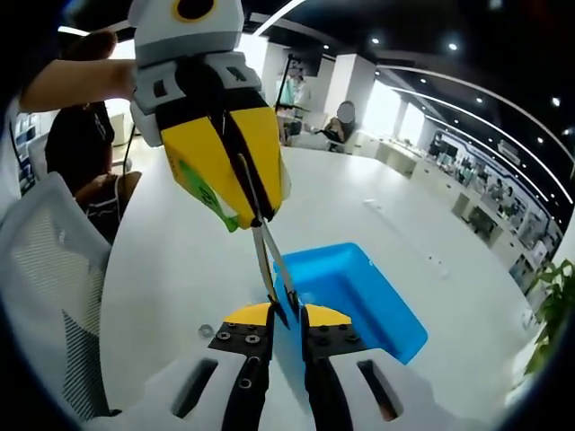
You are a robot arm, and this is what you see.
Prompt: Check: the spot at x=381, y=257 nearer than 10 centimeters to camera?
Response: No

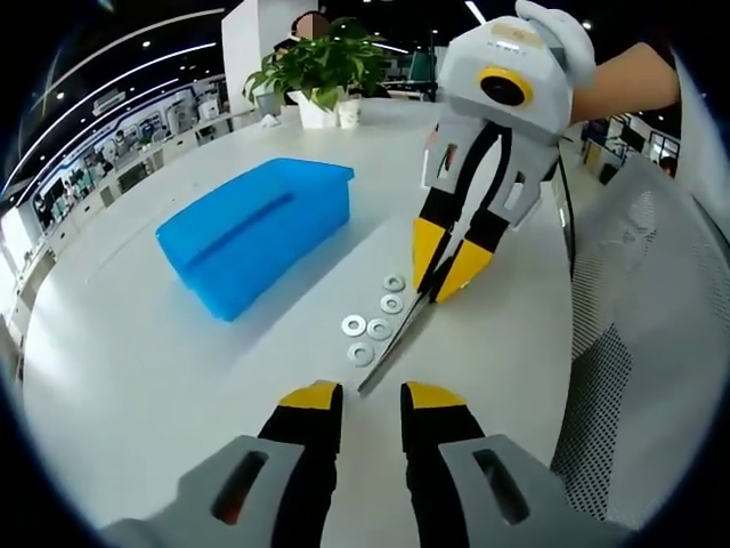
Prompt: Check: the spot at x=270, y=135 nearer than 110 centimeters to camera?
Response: Yes

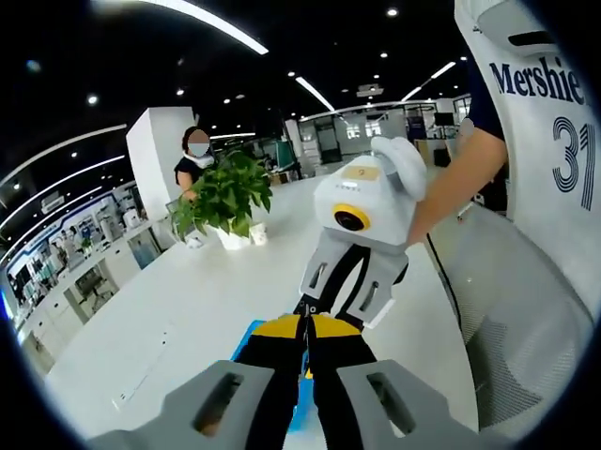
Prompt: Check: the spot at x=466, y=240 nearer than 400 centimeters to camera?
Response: Yes

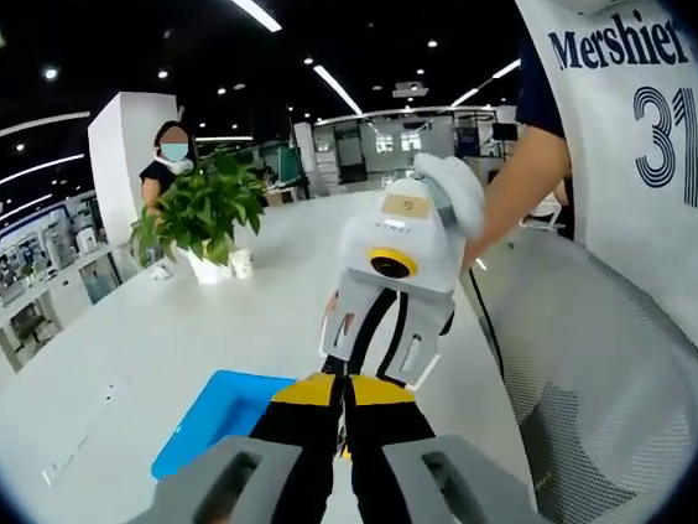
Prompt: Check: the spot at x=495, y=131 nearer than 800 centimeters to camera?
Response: Yes

